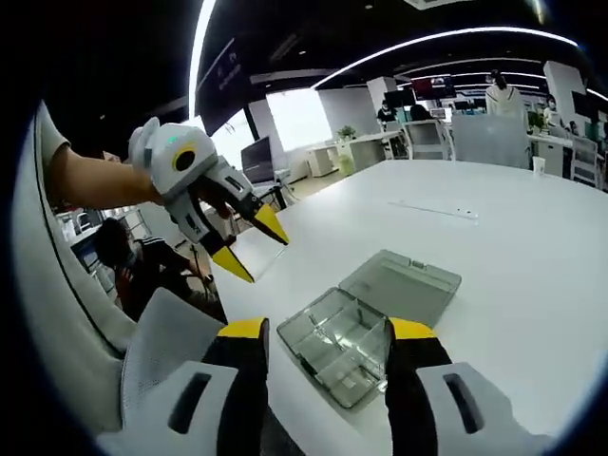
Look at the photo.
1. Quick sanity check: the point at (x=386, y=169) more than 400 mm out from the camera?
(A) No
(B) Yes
(B)
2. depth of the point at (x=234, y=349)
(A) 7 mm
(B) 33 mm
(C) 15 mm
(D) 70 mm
(D)
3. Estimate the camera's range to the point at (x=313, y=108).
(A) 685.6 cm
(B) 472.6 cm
(B)
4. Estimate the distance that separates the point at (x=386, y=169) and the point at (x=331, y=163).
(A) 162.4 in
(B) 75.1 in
(A)
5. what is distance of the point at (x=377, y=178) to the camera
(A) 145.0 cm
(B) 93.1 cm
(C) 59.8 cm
(B)
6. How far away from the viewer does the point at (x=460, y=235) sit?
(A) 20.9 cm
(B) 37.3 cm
(B)
